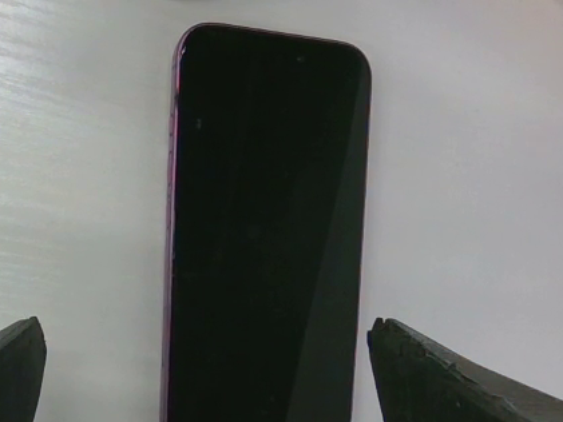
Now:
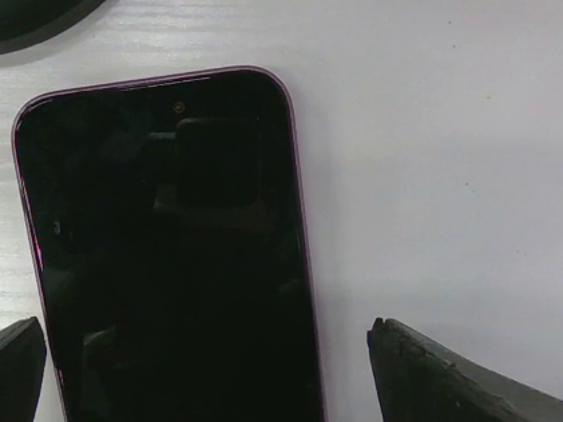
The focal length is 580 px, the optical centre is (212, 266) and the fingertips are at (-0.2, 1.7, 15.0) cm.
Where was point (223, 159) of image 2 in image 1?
[324, 105]
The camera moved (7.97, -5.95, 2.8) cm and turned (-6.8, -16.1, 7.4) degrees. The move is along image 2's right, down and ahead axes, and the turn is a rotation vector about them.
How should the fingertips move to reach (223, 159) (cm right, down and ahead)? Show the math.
Same point in image 1: (324, 105)
Lens distortion: small
With the camera's turn undone = (324, 105) rotated by (6.8, 16.1, -7.4) degrees = (486, -20)
Disparity in x = 486 − 223 = 263 px
Pixels from centre = 486 − 212 = 274 px
Depth = (focal length × move right − pixels from centre × move ahead) / disparity = (580 × 7.97 − 274 × 2.8) / 263 = (4622.6 − 767.2) / 263 = 3855.4 / 263 = 14.7 cm
Right of the camera = (x − centre x) × depth / focal length = (223 − 212) × 14.7 / 580 = 0.3 cm
Down from the camera = (y − centre y) × depth / focal length = (159 − 266) × 14.7 / 580 = -2.7 cm
From the fingertips = (right, down, depth) − fingertips = (0.3, -2.7, 14.7) − (-0.2, 1.7, 15.0) = (0.5, -4.4, -0.3) cm
Between the fingers? no
